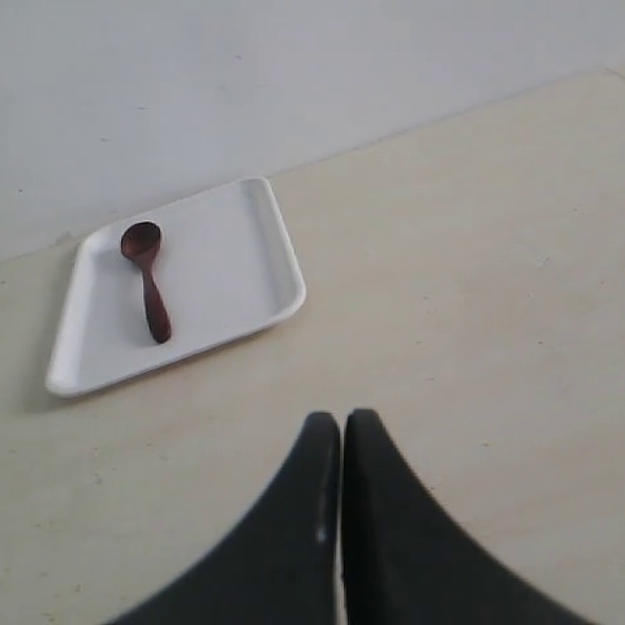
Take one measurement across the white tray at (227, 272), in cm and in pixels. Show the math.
Actual size ≈ 19.6 cm
Edge pixels: (60, 321), (289, 242)
Size in the image = √((289 - 60)² + (321 - 242)²) = 242 px
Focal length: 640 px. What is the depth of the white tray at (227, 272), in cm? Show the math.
Distance from the camera = focal length · actual size / size in the image = 640 · 19.6 / 242 = 51.8 cm
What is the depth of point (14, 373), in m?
0.500
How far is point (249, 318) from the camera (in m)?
0.477
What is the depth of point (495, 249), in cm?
46.9
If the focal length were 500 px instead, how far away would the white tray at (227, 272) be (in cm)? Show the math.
Distance from the camera = focal length · actual size / size in the image = 500 · 19.6 / 242 = 40.5 cm
